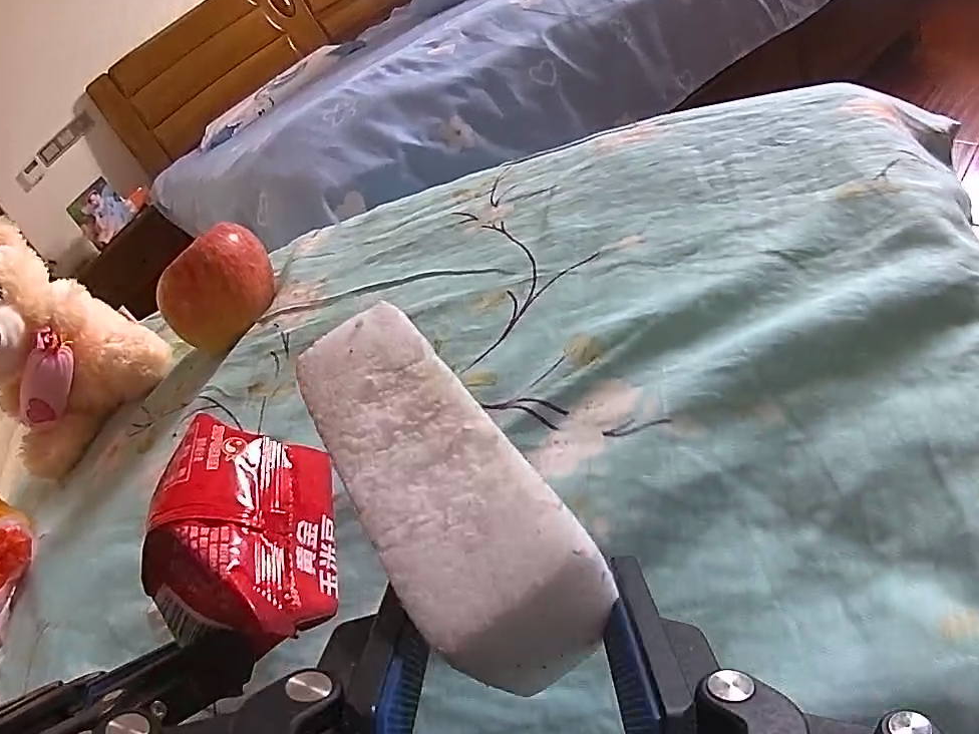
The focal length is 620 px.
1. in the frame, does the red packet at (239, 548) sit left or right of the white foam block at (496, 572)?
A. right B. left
B
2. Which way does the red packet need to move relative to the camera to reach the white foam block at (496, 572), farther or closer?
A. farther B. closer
B
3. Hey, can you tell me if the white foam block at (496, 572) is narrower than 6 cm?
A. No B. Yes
B
